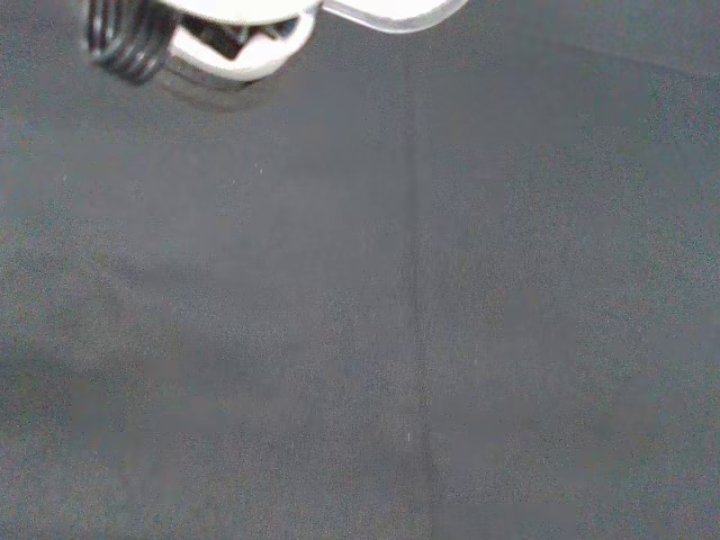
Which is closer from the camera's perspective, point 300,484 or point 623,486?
point 300,484

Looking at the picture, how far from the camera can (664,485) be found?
0.336m

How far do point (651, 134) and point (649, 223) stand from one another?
10.2 centimetres

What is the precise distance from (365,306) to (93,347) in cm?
13.1

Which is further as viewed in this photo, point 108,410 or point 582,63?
point 582,63

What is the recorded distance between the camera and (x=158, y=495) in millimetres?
275

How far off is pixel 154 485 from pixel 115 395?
44mm

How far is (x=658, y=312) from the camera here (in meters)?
0.408

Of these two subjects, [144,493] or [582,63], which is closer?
[144,493]

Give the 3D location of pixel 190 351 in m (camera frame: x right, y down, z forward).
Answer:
(-0.079, 0.037, 0.317)

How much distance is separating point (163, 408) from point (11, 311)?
8.2cm

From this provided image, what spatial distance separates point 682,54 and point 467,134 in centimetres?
27.6

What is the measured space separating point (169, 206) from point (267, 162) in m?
0.067

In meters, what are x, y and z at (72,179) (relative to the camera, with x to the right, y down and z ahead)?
(-0.151, -0.048, 0.361)

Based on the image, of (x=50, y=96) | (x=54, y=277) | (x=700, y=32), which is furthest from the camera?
(x=700, y=32)

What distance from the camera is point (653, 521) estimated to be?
12.68 inches

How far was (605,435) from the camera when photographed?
13.58 inches

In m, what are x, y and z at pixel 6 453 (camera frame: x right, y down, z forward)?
(-0.139, 0.071, 0.270)

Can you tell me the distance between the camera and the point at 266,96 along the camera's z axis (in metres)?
0.441

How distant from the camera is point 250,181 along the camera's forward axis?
39.1cm

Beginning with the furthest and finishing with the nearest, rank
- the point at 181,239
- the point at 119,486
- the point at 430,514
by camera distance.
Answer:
1. the point at 181,239
2. the point at 430,514
3. the point at 119,486

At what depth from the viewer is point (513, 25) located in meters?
0.576

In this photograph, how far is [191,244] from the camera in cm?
35.4
